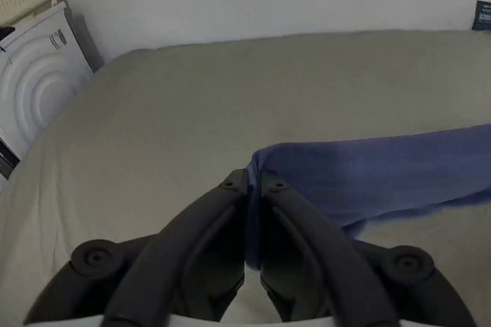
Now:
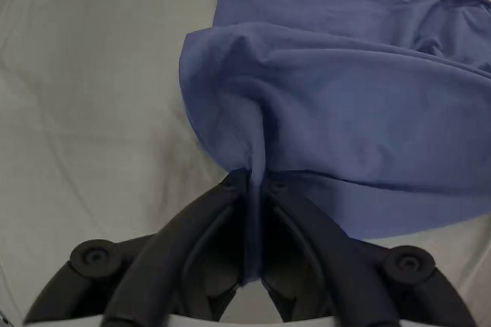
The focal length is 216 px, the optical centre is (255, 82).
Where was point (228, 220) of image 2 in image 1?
on the gripper
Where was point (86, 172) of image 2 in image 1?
out of view
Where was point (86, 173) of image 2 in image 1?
out of view
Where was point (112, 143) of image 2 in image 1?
out of view
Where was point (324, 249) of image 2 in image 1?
on the gripper
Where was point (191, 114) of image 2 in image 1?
out of view
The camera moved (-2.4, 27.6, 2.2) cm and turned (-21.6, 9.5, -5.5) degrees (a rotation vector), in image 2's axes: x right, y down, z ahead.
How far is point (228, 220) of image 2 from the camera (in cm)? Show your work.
Match in image 1: it moves with the camera, so can't triangulate
Depth ≈ 7.1 cm
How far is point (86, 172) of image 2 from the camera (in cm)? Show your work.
Match in image 1: out of view, so can't triangulate
Depth ≈ 10.9 cm
